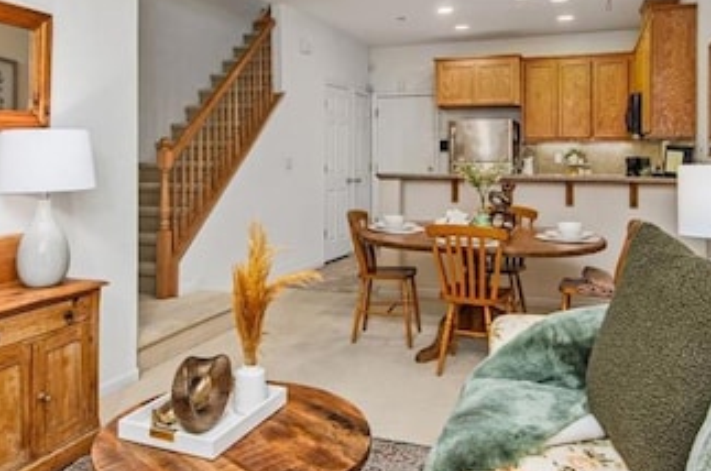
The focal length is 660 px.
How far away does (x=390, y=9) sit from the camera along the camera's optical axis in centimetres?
635

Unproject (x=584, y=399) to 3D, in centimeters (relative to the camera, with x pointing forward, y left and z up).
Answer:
(194, -63, -44)

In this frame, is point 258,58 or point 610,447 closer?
point 610,447

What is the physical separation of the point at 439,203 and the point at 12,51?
12.3ft

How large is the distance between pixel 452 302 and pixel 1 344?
2396 millimetres

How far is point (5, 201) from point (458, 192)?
12.2 ft

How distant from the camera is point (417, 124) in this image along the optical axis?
331 inches

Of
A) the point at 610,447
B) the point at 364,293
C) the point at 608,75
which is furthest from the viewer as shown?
the point at 608,75

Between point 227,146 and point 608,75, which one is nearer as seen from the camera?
point 227,146

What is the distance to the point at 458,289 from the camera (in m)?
3.91

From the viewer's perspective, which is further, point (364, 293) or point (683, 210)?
point (364, 293)

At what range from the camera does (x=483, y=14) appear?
21.6 ft

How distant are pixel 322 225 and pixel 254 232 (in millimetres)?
5434

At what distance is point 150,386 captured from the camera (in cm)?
360

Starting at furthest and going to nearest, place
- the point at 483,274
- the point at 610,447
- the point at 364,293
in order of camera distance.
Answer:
the point at 364,293 → the point at 483,274 → the point at 610,447

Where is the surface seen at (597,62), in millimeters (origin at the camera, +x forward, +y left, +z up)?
(7260, -2679, 1938)

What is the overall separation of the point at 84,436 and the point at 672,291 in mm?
2302

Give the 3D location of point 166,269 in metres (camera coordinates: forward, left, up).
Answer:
(5.00, 1.43, -0.23)

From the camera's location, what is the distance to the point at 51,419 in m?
2.62

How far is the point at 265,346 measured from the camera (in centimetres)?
434

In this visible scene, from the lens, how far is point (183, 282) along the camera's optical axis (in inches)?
203

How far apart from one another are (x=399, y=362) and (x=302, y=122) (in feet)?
10.9

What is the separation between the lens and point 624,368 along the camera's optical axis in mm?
1708
